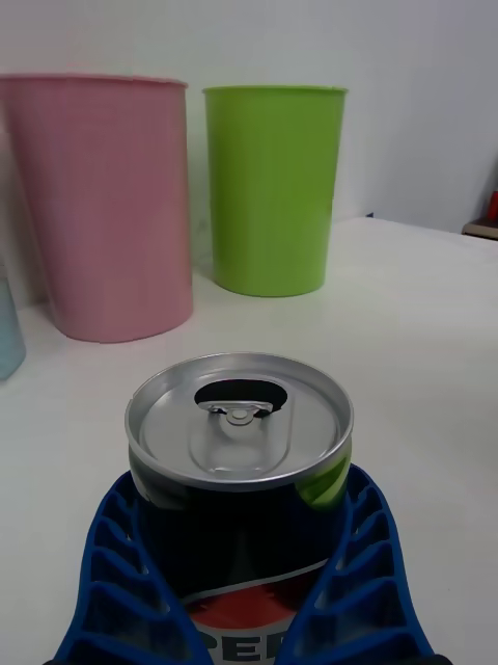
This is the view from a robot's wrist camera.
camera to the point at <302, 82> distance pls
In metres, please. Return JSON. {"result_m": 0.621}
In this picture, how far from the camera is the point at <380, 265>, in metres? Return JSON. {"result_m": 0.605}
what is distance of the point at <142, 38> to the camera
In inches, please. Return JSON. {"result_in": 17.6}
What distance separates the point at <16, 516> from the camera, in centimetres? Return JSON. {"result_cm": 22.5}
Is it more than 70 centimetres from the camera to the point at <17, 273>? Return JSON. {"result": false}
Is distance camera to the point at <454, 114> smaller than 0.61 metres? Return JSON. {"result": false}
